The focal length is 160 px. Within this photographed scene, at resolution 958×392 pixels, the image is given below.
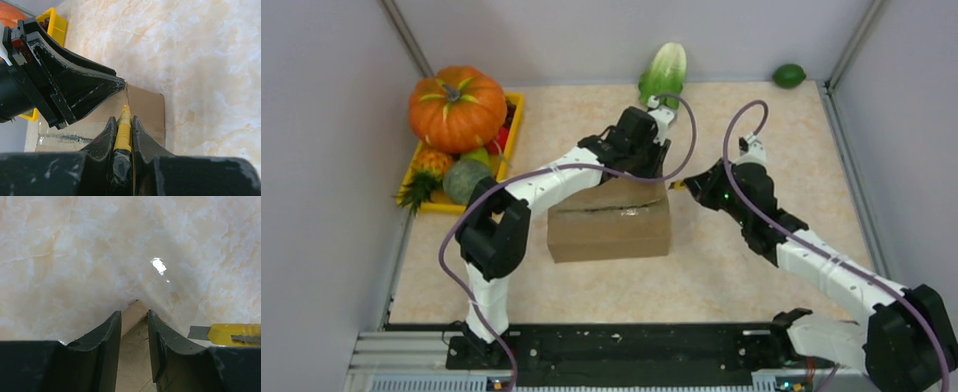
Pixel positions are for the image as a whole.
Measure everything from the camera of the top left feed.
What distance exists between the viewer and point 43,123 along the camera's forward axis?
34.9 cm

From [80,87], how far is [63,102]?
2.5 cm

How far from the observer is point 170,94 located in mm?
290

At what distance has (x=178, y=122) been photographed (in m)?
0.273

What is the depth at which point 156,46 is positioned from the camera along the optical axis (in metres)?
0.324

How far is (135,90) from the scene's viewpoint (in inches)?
9.29

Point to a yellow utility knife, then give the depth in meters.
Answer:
(123, 131), 0.107 meters

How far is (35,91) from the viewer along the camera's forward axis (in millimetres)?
146

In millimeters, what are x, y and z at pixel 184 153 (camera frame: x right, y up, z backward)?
(86, -88, -260)

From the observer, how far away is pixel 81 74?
0.544 ft

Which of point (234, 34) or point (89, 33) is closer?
point (234, 34)

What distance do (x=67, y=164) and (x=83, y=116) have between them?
0.542ft

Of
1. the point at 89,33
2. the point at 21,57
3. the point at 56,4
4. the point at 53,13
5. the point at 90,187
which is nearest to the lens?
the point at 90,187

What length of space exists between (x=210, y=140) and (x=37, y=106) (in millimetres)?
229

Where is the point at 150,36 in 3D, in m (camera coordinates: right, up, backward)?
(0.040, 0.128, -0.337)

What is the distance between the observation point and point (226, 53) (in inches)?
9.52

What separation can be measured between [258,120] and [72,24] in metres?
0.570

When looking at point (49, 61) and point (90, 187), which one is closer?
point (90, 187)
